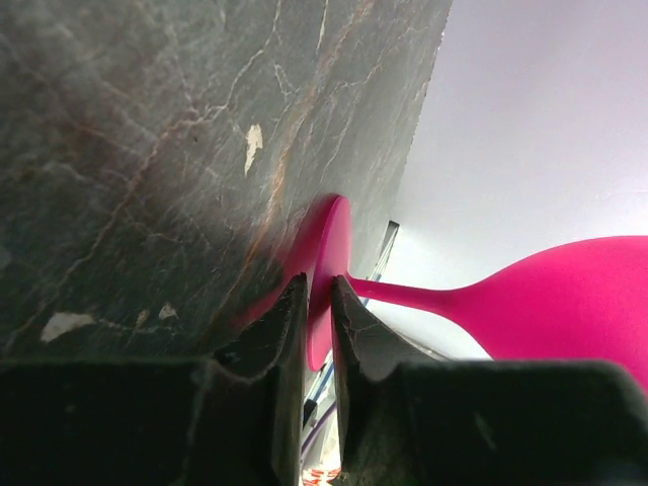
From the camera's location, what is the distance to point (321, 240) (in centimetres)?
15.0

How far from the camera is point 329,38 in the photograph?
9.5 centimetres

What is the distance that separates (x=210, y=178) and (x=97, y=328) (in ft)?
0.104

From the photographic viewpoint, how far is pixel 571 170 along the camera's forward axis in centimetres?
29.9

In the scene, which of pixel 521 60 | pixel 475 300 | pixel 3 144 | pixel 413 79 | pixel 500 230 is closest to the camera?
pixel 3 144

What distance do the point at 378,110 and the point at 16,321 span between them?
14.7 cm

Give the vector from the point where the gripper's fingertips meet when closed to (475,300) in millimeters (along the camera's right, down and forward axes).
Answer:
(60, 5, 3)

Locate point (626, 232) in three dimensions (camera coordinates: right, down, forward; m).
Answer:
(0.246, -0.010, 0.318)

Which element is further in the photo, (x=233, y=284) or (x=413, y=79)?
(x=413, y=79)

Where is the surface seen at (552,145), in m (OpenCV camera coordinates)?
(0.169, -0.073, 0.290)

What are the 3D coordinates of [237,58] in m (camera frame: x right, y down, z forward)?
(-0.015, -0.031, 0.066)

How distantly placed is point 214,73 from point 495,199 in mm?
343

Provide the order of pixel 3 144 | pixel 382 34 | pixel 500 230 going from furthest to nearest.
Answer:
1. pixel 500 230
2. pixel 382 34
3. pixel 3 144

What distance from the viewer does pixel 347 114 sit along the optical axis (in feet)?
0.432

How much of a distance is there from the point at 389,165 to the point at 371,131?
3.05 inches

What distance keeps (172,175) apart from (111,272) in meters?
0.018

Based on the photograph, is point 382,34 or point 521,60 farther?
point 521,60

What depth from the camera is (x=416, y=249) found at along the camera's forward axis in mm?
484

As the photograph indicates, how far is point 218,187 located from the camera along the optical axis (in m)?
0.078

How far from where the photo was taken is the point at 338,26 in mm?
96

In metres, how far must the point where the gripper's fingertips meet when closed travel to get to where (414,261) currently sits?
0.377

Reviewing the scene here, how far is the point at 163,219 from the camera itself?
0.066 metres

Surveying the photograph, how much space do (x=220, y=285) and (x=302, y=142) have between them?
0.043m

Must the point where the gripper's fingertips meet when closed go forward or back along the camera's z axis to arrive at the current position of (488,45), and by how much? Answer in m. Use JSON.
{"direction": "forward", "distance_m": 0.102}

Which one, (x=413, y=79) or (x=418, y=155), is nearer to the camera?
(x=413, y=79)

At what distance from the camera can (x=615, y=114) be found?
0.831 ft

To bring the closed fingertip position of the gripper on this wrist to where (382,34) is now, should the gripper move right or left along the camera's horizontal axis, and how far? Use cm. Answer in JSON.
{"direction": "right", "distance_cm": 2.1}
